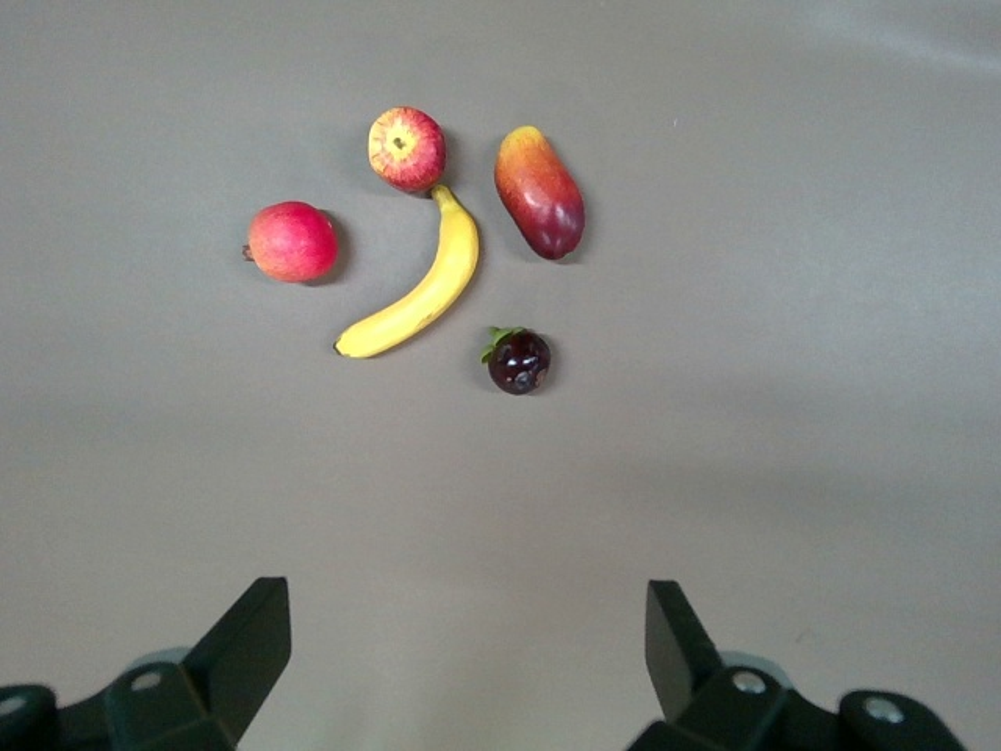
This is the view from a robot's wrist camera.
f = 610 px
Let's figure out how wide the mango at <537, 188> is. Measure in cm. roughly 6.2 cm
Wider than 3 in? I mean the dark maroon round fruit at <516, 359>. nope
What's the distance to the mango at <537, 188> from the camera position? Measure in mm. roughly 531 mm
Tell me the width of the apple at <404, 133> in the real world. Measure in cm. roughly 6.6 cm
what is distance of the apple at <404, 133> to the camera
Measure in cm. roughly 52.6 cm
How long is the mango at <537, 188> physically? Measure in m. roughly 0.118 m
